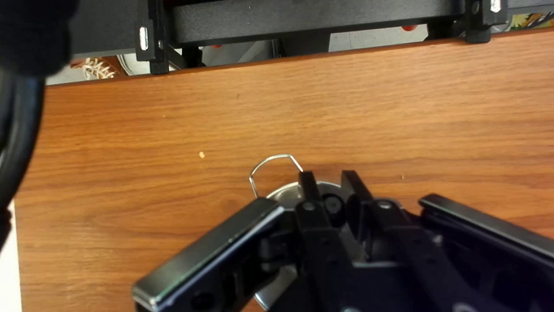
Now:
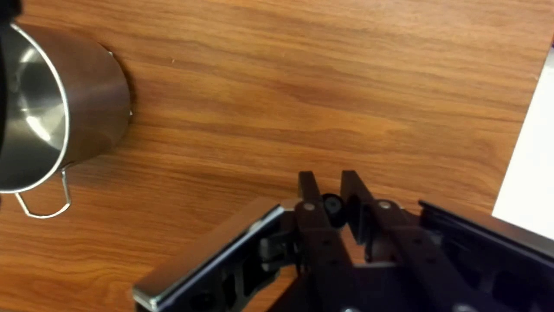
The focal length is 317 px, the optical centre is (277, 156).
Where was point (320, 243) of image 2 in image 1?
on the gripper
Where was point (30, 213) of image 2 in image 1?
out of view
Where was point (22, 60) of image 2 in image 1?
hidden
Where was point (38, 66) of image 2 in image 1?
hidden
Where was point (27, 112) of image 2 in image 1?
hidden
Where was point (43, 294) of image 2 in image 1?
out of view
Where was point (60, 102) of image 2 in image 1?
hidden
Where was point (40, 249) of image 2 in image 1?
out of view
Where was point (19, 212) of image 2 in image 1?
out of view
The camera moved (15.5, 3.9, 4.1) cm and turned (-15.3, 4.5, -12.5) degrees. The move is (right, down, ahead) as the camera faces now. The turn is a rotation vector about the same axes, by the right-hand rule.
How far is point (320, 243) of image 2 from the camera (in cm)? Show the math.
Same point in image 1: it moves with the camera, so can't triangulate
Estimated depth ≈ 10.0 cm
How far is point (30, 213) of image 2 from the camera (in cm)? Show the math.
Same point in image 1: out of view, so can't triangulate
Estimated depth ≈ 27.1 cm
